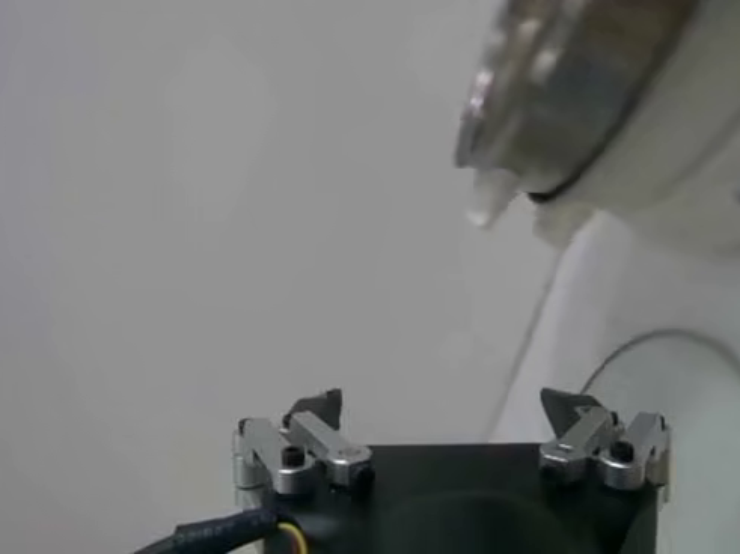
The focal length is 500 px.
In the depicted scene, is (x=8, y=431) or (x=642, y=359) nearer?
(x=642, y=359)

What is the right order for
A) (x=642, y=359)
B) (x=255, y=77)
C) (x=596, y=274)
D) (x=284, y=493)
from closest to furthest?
1. (x=284, y=493)
2. (x=642, y=359)
3. (x=596, y=274)
4. (x=255, y=77)

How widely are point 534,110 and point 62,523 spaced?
34.51 inches

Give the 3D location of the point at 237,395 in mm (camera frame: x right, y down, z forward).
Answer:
(-192, 173, 742)

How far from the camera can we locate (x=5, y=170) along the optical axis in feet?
2.303

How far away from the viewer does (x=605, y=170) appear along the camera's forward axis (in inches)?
11.67

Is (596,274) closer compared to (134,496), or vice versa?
(596,274)

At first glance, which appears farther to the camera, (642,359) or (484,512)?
(642,359)

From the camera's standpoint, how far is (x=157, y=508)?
768mm

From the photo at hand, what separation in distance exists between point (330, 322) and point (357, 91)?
325 millimetres

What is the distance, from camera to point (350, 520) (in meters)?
0.136

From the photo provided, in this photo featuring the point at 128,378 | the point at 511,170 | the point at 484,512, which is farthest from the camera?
the point at 128,378

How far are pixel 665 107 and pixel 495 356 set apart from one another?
0.510 meters

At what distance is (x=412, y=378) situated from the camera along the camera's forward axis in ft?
2.391

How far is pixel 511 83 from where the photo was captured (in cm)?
27.0

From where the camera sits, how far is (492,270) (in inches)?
27.79

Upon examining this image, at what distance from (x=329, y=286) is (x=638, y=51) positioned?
20.89 inches

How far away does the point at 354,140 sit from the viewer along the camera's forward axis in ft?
2.267

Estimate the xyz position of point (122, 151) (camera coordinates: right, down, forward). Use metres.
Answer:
(-0.330, -0.169, 0.698)

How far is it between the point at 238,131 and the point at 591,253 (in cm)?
49.4

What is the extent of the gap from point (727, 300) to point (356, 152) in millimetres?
489

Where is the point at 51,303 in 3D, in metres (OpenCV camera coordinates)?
(-0.440, 0.037, 0.728)

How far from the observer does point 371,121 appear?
687 mm
